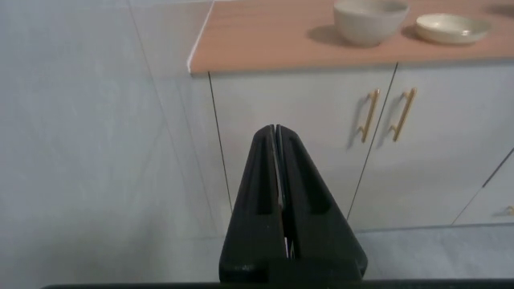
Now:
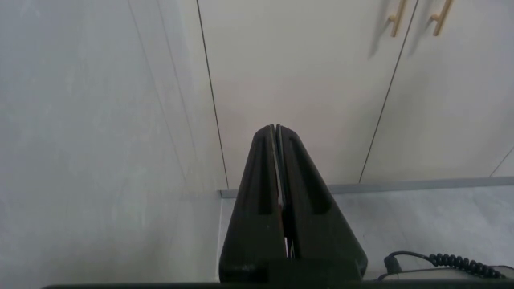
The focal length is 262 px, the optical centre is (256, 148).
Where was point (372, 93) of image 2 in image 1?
[350, 171]
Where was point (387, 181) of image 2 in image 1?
[367, 226]
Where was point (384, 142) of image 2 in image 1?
[362, 201]
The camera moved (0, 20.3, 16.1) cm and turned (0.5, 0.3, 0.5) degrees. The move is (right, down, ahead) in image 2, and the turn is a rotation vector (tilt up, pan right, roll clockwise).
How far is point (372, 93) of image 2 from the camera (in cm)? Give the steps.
Same point in image 1: (350, 171)
Lens distortion: small
Corrected for the turn = (350, 171) rotated by (-0.5, -0.3, -0.5) degrees = (349, 172)
Shift in y = 172 − 93 = 79 px
Pixels from centre = 172 − 148 = 24 px
Depth = (focal length × move down − pixels from centre × move ahead) / shift = (262 × 20.3 − 24 × 16.1) / 79 = (5318.6 − 386.4) / 79 = 4932.2 / 79 = 62.4 cm
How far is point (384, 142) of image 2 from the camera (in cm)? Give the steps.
Same point in image 1: (362, 201)
Lens distortion: small
Corrected for the turn = (362, 201) rotated by (-0.5, -0.3, -0.5) degrees = (361, 202)
Shift in y = 202 − 142 = 60 px
Pixels from centre = 202 − 148 = 54 px
Depth = (focal length × move down − pixels from centre × move ahead) / shift = (262 × 20.3 − 54 × 16.1) / 60 = (5318.6 − 869.4) / 60 = 4449.2 / 60 = 74.2 cm
